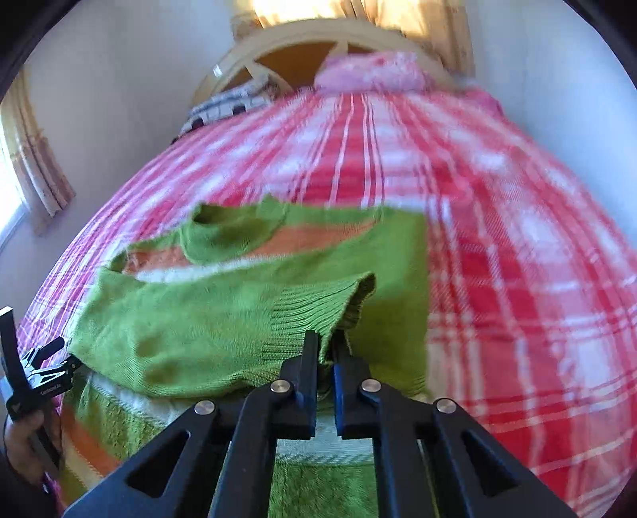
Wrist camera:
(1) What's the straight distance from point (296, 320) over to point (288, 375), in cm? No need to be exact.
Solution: It comes to 6 cm.
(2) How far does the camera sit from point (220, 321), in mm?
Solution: 169 mm or so.
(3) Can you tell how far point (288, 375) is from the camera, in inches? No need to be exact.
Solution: That's 3 in.
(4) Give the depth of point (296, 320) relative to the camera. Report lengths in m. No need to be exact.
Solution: Estimated at 0.14 m.
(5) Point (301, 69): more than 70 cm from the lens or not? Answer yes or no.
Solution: yes
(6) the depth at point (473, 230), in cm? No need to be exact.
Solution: About 21 cm from the camera.
